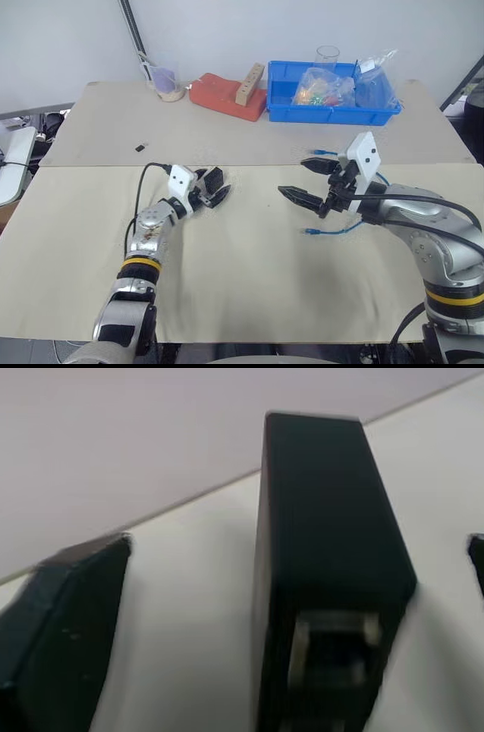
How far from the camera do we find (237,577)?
0.428 feet

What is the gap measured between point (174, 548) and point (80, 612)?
0.067 metres

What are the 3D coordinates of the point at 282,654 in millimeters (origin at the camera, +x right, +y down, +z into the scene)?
(6, 15, 69)

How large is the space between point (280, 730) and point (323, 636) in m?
0.021

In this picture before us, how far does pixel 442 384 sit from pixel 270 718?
21.6 centimetres

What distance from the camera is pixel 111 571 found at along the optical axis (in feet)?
0.302

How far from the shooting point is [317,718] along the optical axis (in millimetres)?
77

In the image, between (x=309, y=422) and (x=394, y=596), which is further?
(x=309, y=422)

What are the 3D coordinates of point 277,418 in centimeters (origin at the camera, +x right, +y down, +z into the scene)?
(0.7, -2.6, 9.3)

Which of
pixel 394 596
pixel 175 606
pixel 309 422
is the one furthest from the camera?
pixel 175 606

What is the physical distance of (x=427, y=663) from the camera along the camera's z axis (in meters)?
0.110

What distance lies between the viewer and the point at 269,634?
6.9 centimetres

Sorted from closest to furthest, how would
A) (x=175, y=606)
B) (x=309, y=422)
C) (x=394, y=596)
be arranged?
(x=394, y=596) → (x=309, y=422) → (x=175, y=606)

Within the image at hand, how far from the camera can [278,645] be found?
2.69 inches

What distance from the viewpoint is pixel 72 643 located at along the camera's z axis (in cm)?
7.2

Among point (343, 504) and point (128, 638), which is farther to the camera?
point (128, 638)

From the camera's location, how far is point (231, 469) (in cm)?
17.6

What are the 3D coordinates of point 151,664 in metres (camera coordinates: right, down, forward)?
(-0.020, 0.025, 0.109)

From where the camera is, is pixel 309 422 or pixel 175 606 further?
pixel 175 606

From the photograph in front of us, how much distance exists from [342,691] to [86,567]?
1.76 inches

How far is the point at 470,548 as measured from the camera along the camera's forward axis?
4.05 inches

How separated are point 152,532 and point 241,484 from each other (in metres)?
0.038

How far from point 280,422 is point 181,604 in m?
0.054
